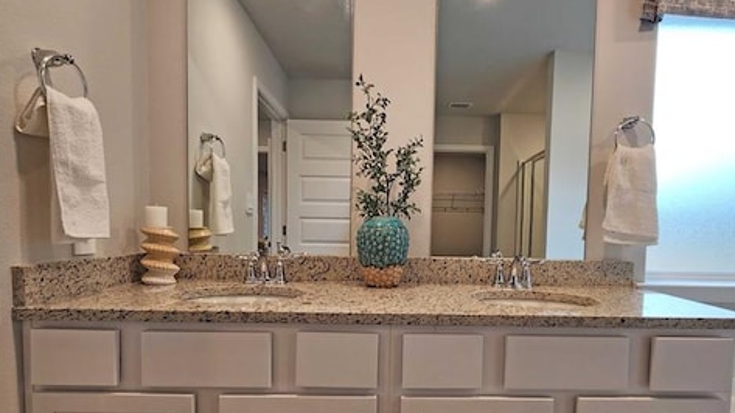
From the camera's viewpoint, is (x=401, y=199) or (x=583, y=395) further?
(x=401, y=199)

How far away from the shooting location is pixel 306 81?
5.17ft

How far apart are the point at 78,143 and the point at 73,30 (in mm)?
370

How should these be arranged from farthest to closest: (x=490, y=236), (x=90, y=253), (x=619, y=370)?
(x=490, y=236), (x=90, y=253), (x=619, y=370)

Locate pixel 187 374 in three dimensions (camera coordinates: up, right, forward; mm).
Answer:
(-427, -449, 1054)

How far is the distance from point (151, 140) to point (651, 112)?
6.18 ft

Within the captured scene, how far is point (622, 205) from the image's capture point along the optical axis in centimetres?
139

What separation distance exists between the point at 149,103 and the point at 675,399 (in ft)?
6.32

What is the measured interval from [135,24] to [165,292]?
0.95 m

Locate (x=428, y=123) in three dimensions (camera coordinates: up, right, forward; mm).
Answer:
(309, 234, 1543)

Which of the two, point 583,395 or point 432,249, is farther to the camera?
point 432,249

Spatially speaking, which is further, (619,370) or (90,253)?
(90,253)

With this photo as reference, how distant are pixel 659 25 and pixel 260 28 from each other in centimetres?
155

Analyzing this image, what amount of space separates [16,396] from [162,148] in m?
0.88

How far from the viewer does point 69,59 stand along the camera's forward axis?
1136mm

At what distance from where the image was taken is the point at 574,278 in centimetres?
148

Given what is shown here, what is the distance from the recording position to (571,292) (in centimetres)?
137

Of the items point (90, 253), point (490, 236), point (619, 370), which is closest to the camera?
point (619, 370)

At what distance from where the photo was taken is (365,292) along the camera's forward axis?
1.30 meters

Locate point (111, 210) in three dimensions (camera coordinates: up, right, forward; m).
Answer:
(-0.02, -0.82, 1.39)

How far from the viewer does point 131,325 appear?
3.52 feet

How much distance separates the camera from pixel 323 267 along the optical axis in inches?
60.5

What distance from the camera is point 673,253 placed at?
1.64 meters
